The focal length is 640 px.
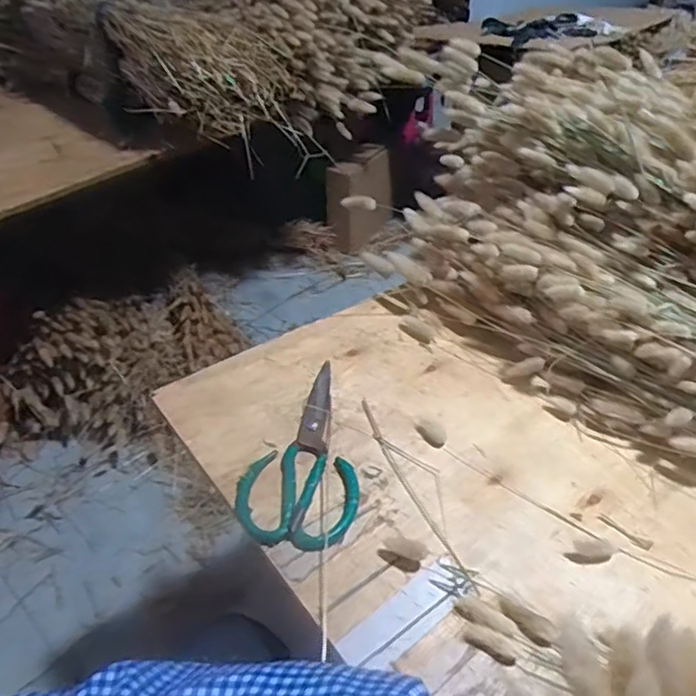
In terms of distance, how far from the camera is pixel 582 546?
548 millimetres

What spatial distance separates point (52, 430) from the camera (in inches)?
53.97

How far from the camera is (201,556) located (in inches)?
46.57

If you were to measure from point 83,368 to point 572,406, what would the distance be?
1.041 metres

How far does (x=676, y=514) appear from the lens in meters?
0.579

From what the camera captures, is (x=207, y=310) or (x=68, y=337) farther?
(x=207, y=310)

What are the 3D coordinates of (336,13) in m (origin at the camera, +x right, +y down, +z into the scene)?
(-0.025, -0.707, 1.333)

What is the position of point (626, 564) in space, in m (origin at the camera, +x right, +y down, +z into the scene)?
(0.234, 0.182, 0.536)

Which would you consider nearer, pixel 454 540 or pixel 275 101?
pixel 454 540

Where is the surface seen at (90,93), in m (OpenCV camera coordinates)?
(-0.543, -0.536, 1.357)

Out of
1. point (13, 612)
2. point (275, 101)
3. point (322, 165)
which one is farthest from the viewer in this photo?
point (322, 165)

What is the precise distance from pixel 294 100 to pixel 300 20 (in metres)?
0.164

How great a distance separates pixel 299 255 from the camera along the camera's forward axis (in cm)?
200.9

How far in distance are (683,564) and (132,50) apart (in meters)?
1.109

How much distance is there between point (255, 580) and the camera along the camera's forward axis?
3.885ft

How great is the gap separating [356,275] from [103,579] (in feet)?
3.388

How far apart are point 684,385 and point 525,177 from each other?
37.0 cm

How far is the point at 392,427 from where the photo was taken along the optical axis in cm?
65.4

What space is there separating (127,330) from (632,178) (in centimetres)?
114.4

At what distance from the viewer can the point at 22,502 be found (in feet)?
4.138

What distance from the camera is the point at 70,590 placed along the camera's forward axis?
111.7 cm

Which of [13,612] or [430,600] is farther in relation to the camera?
[13,612]

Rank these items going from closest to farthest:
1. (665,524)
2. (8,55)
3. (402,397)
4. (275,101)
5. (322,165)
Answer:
(665,524) < (402,397) < (275,101) < (8,55) < (322,165)
